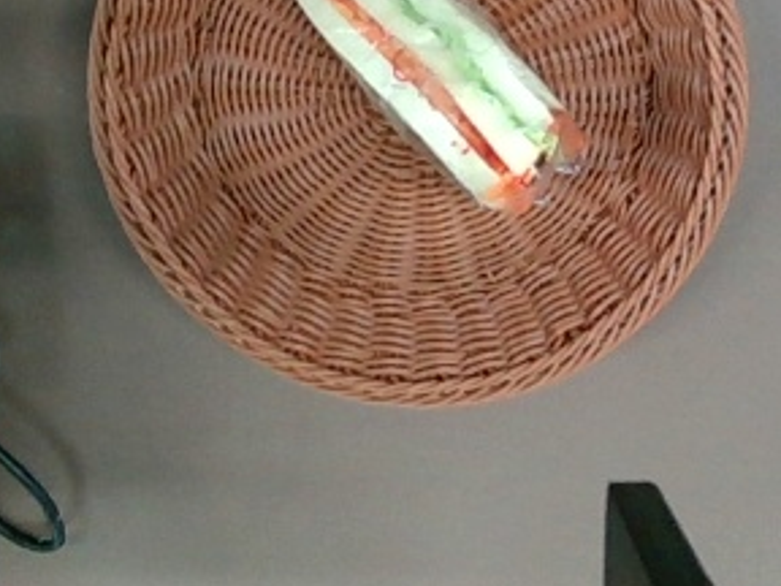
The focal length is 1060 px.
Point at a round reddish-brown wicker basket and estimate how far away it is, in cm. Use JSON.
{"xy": [256, 234], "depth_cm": 53.2}
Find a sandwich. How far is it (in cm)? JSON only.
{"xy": [432, 66], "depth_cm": 42.0}
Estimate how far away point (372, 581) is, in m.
0.606
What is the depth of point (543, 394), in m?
0.567
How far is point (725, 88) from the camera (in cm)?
45.7
